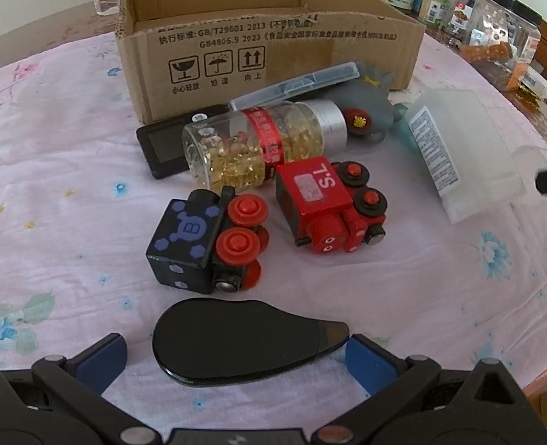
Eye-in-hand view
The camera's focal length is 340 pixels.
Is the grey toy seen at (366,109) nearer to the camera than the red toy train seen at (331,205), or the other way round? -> The red toy train.
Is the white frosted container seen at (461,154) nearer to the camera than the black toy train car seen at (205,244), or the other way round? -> The black toy train car.
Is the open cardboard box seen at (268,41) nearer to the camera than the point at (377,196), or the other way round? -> The point at (377,196).
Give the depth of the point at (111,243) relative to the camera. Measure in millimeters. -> 169 mm.
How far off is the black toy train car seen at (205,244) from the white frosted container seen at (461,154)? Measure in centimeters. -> 16.0 cm.
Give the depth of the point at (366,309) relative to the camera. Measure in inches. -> 6.3 in.
